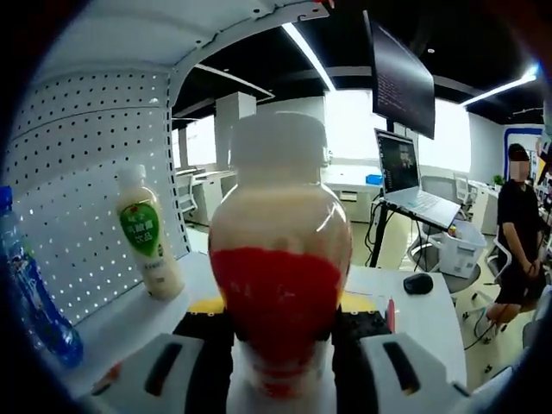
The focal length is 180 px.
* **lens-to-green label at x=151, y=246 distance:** 0.171 metres
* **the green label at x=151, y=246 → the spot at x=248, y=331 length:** 0.173 metres
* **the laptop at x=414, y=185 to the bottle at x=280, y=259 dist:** 0.836 metres
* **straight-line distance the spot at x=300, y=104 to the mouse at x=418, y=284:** 4.692 metres
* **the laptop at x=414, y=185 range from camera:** 0.643 metres
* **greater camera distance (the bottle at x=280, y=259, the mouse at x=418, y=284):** the mouse
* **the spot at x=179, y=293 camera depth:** 0.204 metres
